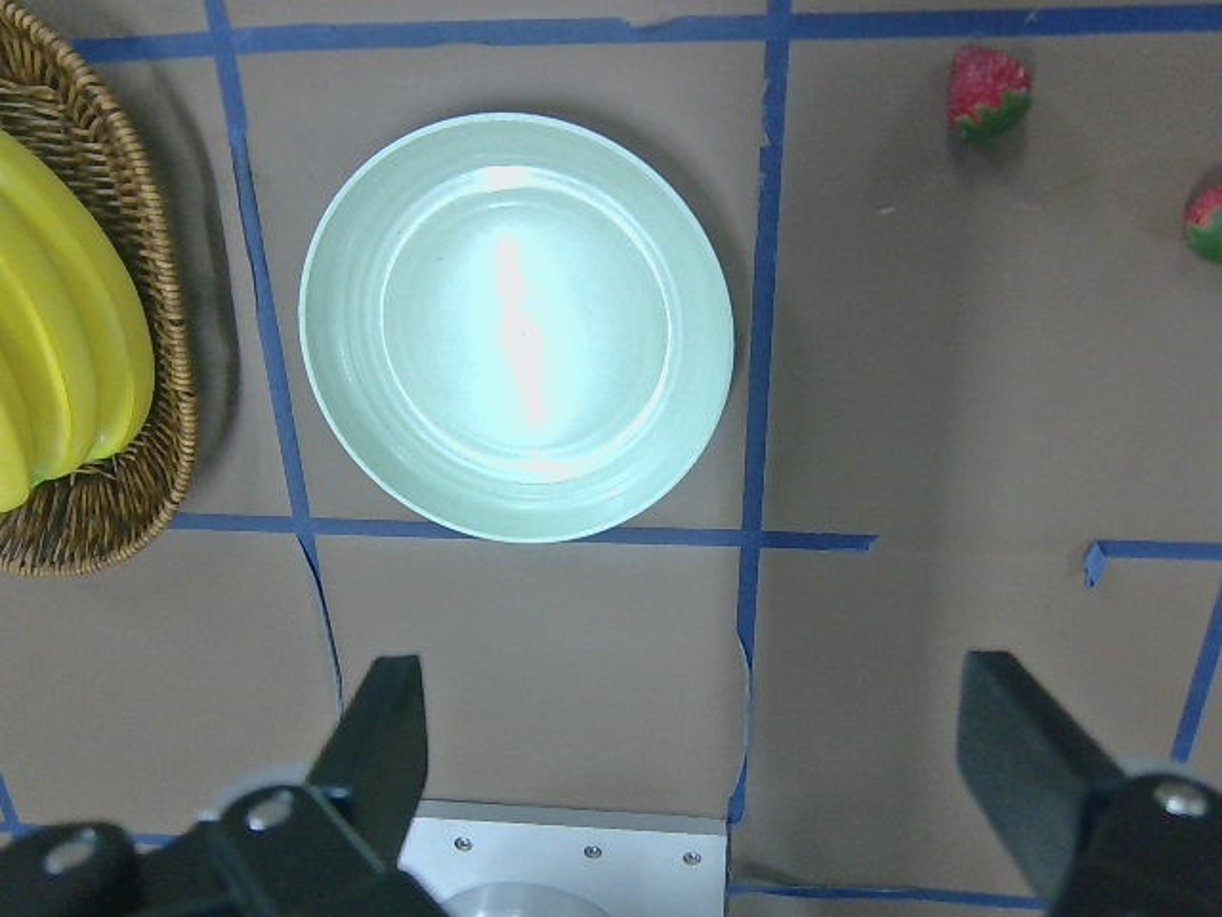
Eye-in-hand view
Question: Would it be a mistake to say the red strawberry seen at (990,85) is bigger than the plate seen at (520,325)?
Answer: Yes.

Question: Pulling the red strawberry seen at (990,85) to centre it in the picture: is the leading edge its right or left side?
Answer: Left.

